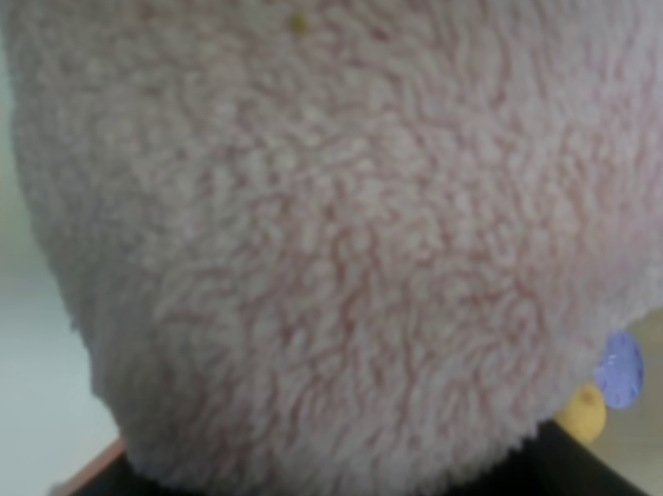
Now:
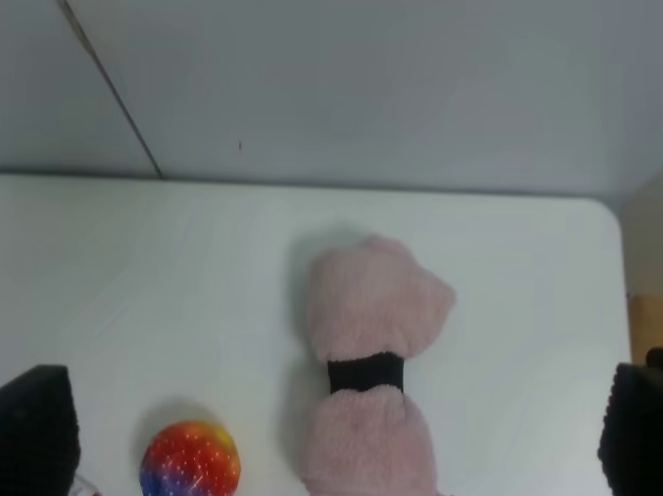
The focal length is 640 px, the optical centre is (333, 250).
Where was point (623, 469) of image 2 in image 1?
on the gripper
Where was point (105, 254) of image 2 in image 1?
out of view
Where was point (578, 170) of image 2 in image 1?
out of view
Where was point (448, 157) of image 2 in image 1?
out of view
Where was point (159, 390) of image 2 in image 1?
out of view
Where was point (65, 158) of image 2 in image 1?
out of view
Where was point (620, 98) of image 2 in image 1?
out of view
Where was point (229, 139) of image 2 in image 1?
out of view
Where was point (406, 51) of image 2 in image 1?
out of view
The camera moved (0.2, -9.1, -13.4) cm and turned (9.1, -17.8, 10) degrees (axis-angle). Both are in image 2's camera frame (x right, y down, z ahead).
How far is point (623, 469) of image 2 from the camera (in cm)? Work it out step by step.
In image 1: it moves with the camera, so can't triangulate
Estimated depth ≈ 11.5 cm
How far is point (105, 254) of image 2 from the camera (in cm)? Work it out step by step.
In image 1: out of view, so can't triangulate
Estimated depth ≈ 49.6 cm
